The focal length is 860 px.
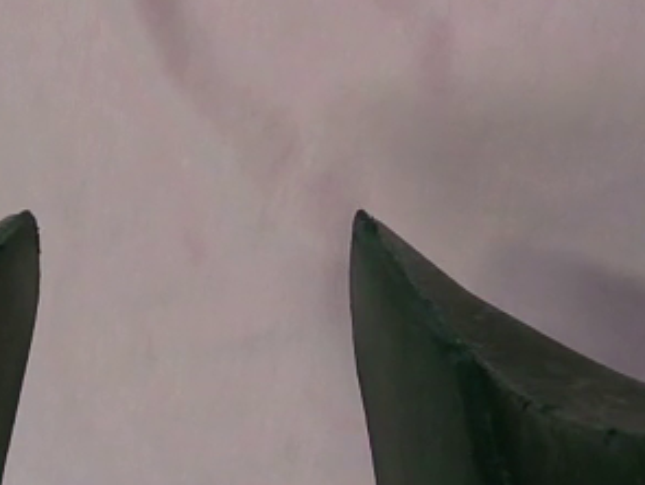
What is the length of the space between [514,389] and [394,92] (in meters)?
0.13

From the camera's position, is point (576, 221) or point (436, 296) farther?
point (576, 221)

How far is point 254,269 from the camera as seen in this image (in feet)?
0.73

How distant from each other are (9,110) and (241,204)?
3.23 inches

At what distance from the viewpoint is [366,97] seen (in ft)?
0.67

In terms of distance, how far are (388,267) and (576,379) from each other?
0.04 m

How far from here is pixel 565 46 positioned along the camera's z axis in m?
0.18

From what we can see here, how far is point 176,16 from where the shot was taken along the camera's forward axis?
0.22 meters

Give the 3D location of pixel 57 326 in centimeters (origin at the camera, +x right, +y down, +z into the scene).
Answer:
(-7.8, 2.5, 25.0)

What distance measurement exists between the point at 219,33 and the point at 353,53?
0.121 ft

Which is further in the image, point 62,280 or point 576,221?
point 62,280

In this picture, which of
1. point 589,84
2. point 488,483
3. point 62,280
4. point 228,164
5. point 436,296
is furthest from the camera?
point 62,280

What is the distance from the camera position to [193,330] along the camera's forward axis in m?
0.23

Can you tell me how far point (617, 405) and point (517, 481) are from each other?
1.4cm

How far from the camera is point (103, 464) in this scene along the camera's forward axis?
0.824 feet

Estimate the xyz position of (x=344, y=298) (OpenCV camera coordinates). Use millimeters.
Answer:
(5, 13, 214)

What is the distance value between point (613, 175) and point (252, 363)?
9.9cm

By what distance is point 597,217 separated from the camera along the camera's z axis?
189 millimetres

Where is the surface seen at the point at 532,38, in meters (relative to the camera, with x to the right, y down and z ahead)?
(0.045, -0.044, 0.188)

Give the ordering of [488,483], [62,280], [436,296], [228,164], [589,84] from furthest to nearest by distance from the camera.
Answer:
[62,280], [228,164], [589,84], [436,296], [488,483]

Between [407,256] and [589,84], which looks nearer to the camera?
[407,256]

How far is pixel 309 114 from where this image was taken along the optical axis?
210 millimetres

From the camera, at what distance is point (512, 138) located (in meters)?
0.19
